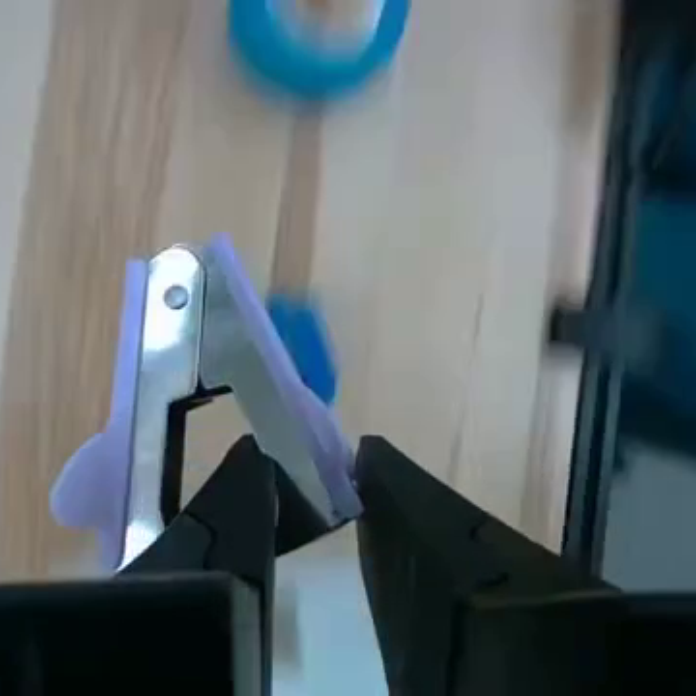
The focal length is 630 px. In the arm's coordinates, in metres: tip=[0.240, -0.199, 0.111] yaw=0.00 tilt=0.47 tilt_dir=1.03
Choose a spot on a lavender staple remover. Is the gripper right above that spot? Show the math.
Lavender staple remover: pixel (192, 383)
Spot straight below the gripper: (213, 422)
Error right in the picture ≈ -0.023 m
Error up in the picture ≈ 0.013 m
Picture right, in the arm's axes = (cos(yaw), sin(yaw)) = (cos(0.00), sin(0.00)) = (1.000, 0.000)
Picture up, in the arm's axes = (-sin(yaw), cos(yaw)) = (0.000, 1.000)
Move = error right * picture right + error up * picture up = -0.023 * (1.000, 0.000) + 0.013 * (0.000, 1.000) = (-0.023, 0.013) m
Goal = tip + move = (0.240, -0.199) + (-0.023, 0.013) = (0.217, -0.186) m
Distance to move = sqrt((-0.023)^2 + 0.013^2) = 0.026 m
Lined up (within 0.02 m)? 0.026 >= 0.02, so no
